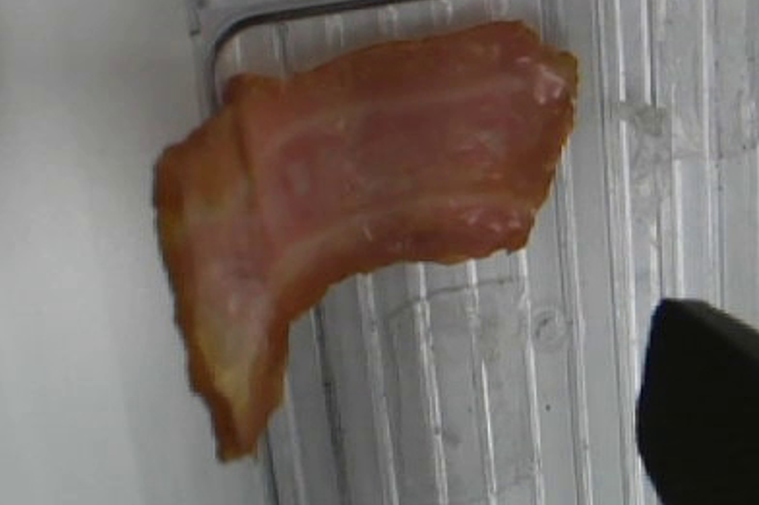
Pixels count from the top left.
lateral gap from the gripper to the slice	Right: 2.9 centimetres
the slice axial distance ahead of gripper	7.7 centimetres
